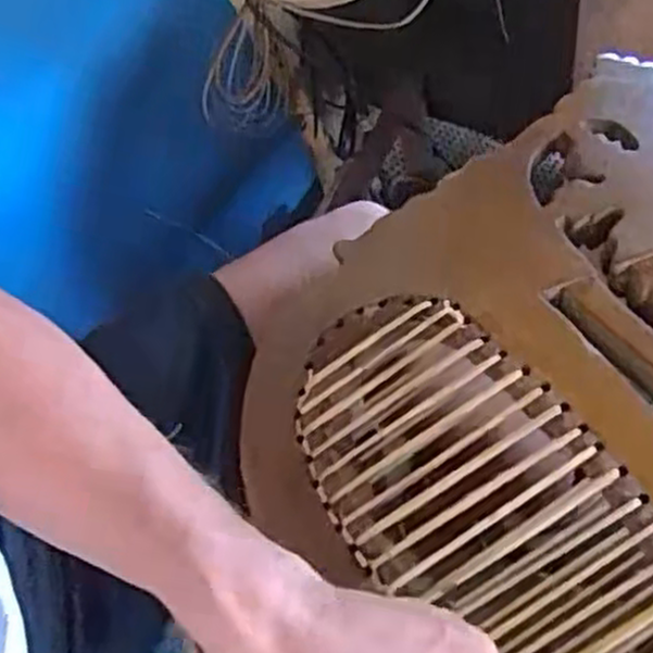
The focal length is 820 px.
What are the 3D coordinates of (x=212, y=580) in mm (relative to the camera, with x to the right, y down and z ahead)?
(-42, 94, 333)

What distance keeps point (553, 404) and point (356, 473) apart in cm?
11.6

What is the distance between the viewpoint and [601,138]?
51.1cm

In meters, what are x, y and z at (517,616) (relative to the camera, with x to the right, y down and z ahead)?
(0.092, 0.134, 0.408)

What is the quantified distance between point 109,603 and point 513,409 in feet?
0.878

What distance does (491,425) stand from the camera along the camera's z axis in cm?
44.9

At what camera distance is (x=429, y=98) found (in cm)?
115.0

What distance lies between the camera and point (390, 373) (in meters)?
0.490

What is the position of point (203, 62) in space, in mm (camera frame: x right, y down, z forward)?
(-154, -336, 1008)

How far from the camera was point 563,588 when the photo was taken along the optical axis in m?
0.406

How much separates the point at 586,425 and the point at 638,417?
0.086ft

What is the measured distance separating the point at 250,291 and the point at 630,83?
1.011 feet

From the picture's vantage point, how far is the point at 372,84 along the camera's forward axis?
116.1 centimetres

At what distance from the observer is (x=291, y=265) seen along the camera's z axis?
24.31 inches

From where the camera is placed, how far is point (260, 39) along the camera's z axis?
1024 mm

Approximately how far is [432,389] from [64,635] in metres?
0.246

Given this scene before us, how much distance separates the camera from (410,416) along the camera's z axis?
0.473 metres
